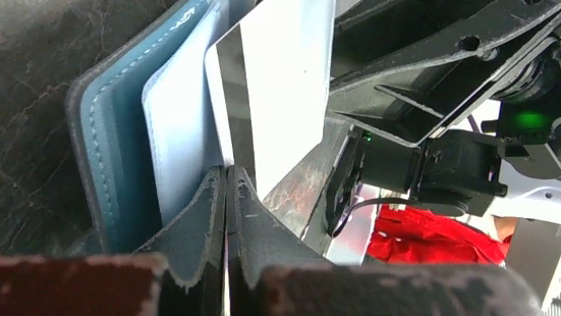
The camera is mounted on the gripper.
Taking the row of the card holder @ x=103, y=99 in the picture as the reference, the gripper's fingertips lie below it.
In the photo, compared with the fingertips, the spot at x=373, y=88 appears higher.
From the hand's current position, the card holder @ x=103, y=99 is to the left.
